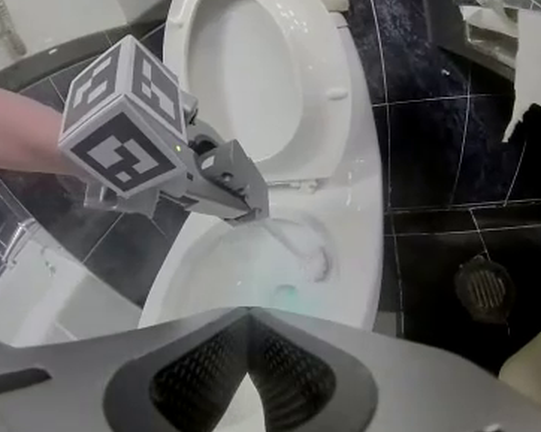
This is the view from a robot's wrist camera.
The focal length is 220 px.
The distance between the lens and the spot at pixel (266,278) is twenty-two inches.
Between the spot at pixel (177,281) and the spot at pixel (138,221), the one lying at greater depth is the spot at pixel (138,221).
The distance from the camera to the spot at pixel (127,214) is twenty-three inches.
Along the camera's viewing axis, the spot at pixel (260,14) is eleven inches out.
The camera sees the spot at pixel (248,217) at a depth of eleven inches.
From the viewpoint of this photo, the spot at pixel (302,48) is eleven inches away.
